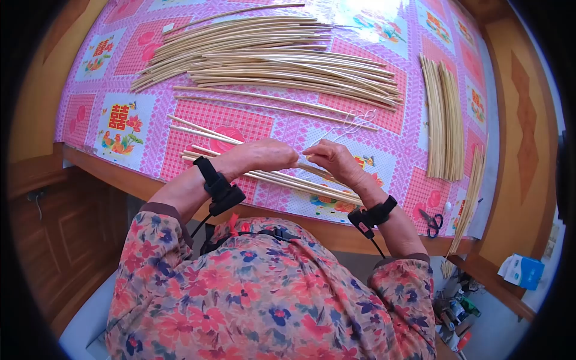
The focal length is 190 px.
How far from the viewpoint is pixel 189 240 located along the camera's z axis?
0.884 feet

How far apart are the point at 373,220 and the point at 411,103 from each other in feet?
1.47

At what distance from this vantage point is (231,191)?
1.050 feet

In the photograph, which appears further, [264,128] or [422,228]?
[422,228]

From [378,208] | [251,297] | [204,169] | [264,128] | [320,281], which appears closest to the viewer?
[251,297]

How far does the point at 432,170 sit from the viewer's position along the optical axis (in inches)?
20.78

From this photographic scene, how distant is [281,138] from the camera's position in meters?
0.47

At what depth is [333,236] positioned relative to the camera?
52.8 cm

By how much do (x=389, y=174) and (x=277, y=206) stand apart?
1.164 feet

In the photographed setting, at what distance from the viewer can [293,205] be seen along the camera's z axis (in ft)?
1.63

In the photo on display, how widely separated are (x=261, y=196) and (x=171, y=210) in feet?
0.89

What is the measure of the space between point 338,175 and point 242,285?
26.1cm

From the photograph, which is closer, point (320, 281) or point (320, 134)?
point (320, 281)

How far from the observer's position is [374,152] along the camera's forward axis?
19.70 inches

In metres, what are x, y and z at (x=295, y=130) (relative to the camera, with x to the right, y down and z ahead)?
(0.018, -0.125, 0.469)

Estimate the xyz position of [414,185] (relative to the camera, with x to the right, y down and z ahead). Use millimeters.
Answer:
(441, 26, 539)

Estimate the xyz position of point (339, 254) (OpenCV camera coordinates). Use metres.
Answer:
(0.518, 0.782, 1.727)

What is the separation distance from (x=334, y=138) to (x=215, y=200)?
0.34 metres

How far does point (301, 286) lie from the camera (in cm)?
19.3

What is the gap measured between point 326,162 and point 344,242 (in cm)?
29.4

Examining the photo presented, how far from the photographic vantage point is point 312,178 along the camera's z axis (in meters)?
0.50

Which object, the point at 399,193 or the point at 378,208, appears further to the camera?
the point at 399,193

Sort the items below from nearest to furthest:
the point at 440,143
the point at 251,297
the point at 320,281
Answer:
the point at 251,297 → the point at 320,281 → the point at 440,143
